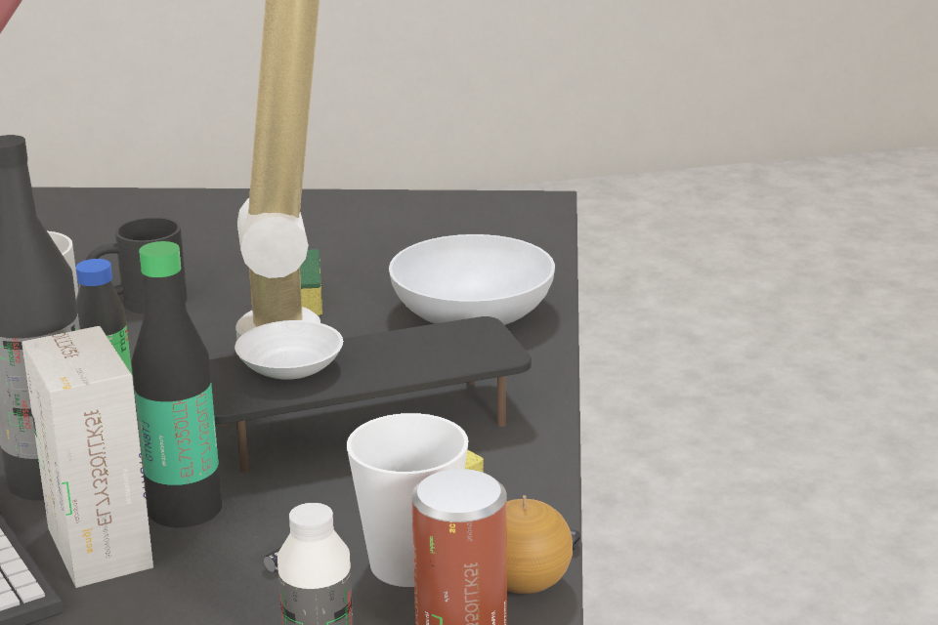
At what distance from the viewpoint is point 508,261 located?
1740 mm

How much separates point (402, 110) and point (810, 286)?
42.32 inches

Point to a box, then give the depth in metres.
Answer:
[89, 454], 1.227 metres

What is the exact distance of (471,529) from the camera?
1131mm

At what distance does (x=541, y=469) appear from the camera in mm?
1417

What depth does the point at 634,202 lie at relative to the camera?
401.2cm

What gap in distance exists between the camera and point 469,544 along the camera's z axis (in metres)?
1.14

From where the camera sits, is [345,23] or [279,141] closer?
[279,141]

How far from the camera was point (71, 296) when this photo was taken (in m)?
1.34

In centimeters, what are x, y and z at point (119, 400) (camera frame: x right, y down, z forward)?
(-25.6, 6.5, 122.1)

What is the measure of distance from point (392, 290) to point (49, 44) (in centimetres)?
223.9

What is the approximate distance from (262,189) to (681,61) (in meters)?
2.71

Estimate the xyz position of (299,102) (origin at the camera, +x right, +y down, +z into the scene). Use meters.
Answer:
(-0.152, -0.189, 1.499)

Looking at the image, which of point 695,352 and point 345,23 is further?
point 345,23

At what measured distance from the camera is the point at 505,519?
1156mm

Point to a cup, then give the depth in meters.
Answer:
[396,489], 1.213 meters

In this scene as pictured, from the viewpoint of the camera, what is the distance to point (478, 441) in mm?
1461

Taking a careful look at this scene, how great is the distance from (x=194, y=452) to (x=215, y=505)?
5.9 centimetres

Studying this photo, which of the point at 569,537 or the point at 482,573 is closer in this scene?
the point at 482,573
